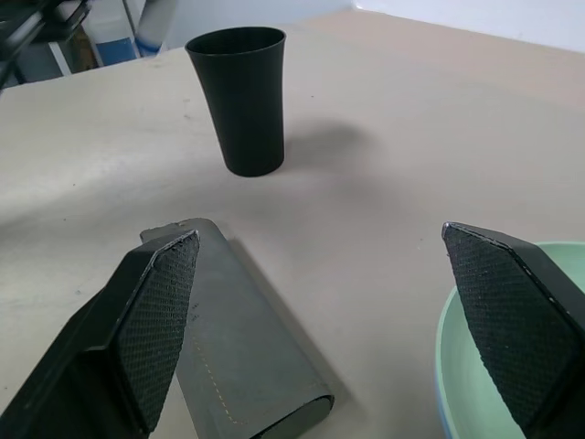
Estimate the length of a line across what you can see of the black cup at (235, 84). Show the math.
Actual span ≈ 13.1 cm
Opposite edges: (235, 27), (235, 174)
Apparent span = 174 − 27 = 147 px
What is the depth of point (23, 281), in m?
0.258
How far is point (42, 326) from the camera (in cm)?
23.0
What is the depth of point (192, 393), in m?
0.162
